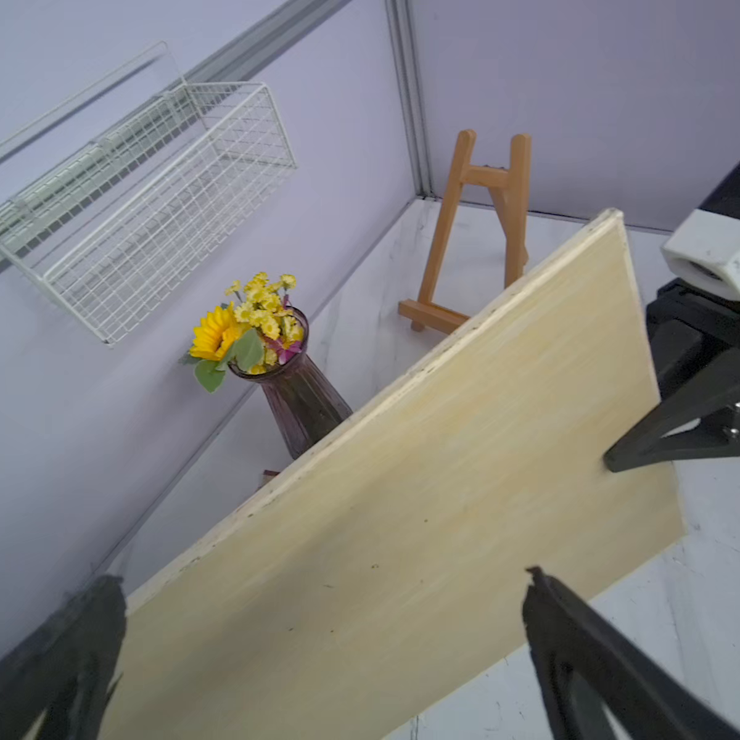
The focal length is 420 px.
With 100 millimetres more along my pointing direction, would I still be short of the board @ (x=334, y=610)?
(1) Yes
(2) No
(2)
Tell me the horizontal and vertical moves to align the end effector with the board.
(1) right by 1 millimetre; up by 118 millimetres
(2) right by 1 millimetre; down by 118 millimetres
(2)
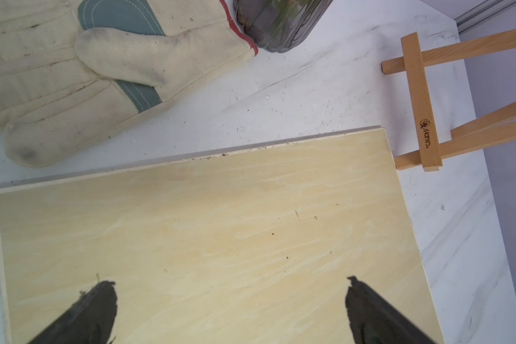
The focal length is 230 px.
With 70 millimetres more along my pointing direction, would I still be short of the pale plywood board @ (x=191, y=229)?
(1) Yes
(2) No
(1)
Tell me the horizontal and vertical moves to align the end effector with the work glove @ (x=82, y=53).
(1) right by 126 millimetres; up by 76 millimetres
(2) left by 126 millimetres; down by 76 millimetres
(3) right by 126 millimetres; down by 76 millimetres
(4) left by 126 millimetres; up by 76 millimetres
(4)
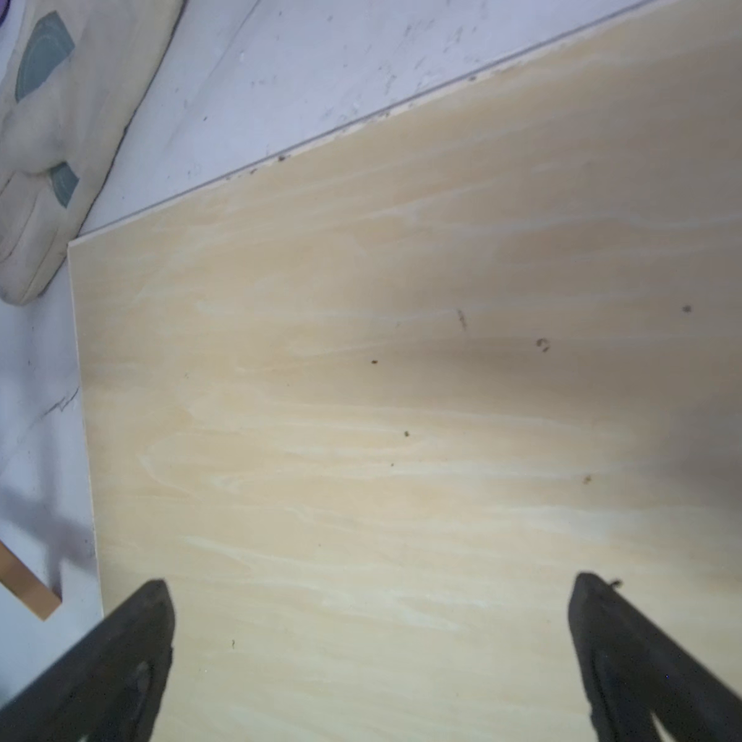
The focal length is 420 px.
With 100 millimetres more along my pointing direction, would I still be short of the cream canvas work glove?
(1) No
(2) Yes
(2)
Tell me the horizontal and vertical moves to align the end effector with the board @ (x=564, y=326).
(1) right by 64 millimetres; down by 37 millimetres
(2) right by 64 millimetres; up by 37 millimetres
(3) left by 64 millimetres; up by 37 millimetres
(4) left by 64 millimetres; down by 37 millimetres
(2)
